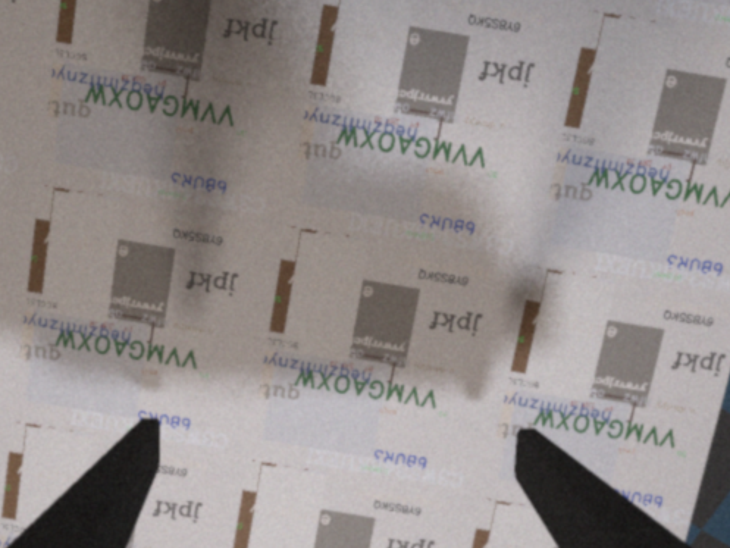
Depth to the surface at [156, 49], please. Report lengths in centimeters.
about 16.8 cm
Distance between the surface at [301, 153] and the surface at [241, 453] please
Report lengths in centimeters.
about 7.8 cm
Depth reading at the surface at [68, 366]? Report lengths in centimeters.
about 17.9 cm
